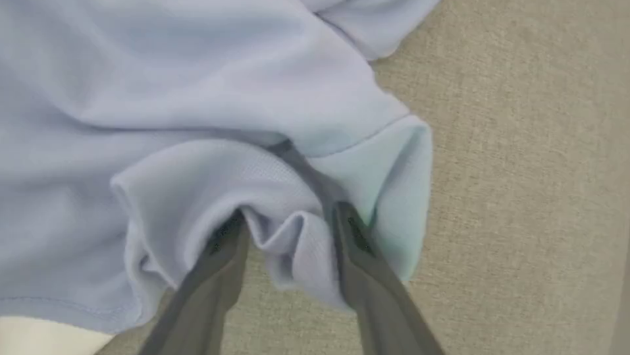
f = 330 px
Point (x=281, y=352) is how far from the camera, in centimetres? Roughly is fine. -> 14
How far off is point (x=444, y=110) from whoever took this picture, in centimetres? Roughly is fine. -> 16
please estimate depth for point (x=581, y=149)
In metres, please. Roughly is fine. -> 0.21
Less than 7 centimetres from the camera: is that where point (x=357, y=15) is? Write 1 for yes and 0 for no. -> 0
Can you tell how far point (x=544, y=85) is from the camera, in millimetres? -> 193
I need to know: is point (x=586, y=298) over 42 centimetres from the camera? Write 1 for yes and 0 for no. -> 0
